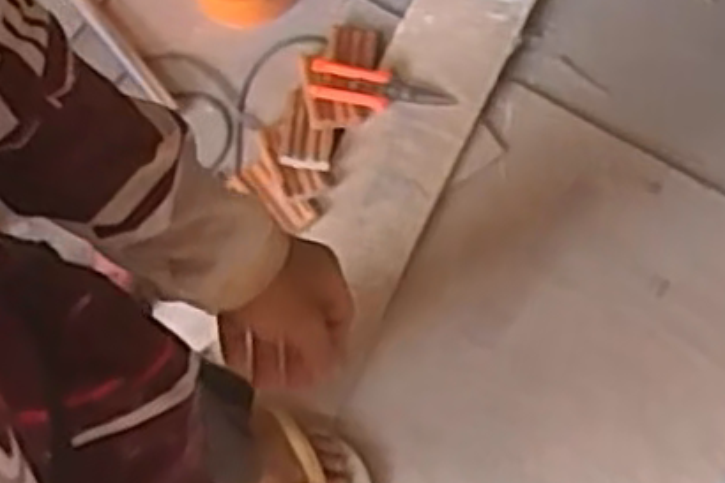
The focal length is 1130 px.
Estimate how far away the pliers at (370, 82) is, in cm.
144.6
